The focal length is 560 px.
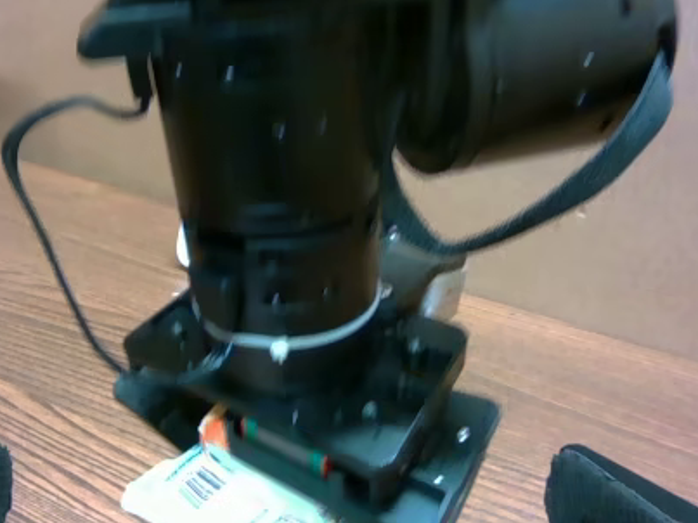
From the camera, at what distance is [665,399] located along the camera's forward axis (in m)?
0.510

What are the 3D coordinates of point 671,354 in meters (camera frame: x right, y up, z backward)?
(0.314, -0.092, -0.592)

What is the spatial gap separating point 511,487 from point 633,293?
29.8cm

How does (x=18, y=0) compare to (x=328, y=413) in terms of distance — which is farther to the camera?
(x=18, y=0)

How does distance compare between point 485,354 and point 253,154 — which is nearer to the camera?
point 253,154

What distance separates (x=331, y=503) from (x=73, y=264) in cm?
45.7

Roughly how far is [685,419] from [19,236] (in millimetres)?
641

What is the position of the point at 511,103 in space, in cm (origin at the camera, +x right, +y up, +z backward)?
(3.7, 3.7, -13.6)

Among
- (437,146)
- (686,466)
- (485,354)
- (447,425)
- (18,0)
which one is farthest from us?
(18,0)

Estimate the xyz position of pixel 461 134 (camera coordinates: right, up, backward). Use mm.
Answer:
(26, 30, -139)

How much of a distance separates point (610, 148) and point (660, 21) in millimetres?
30

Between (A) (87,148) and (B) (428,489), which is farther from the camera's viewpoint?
(A) (87,148)

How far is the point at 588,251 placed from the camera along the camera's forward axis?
0.586m

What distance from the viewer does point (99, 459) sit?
316 millimetres

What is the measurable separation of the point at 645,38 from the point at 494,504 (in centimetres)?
29.3

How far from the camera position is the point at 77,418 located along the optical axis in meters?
0.342

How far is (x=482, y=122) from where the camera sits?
0.137 m

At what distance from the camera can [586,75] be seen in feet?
0.455

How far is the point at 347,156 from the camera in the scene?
13.1 centimetres

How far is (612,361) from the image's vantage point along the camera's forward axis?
55.5 centimetres

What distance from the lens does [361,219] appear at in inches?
5.60

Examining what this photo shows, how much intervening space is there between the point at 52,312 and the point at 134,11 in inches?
15.49

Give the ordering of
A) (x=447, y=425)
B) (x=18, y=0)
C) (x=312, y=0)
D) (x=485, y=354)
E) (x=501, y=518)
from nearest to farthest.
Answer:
1. (x=312, y=0)
2. (x=447, y=425)
3. (x=501, y=518)
4. (x=485, y=354)
5. (x=18, y=0)
